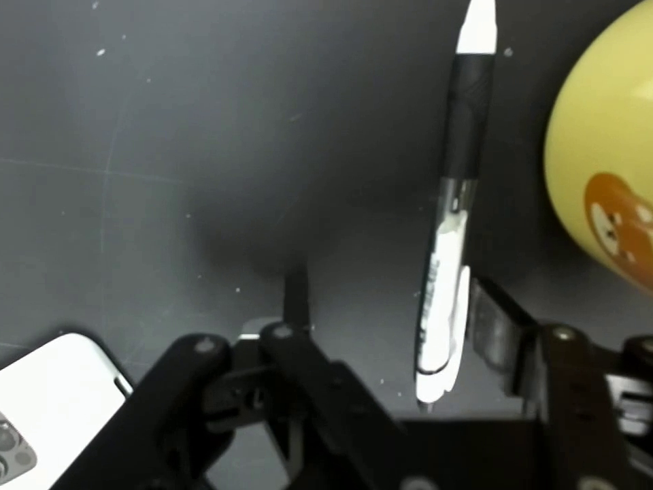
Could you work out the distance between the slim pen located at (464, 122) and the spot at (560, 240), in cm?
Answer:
5.3
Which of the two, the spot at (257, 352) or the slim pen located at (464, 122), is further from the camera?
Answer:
slim pen located at (464, 122)
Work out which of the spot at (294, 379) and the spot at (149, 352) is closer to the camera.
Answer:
spot at (294, 379)
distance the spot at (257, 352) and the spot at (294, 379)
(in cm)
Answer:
2.6
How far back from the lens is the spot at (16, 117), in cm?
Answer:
15.1
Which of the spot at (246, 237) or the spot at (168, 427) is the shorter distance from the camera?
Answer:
spot at (168, 427)
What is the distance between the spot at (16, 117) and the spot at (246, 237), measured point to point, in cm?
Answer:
8.1
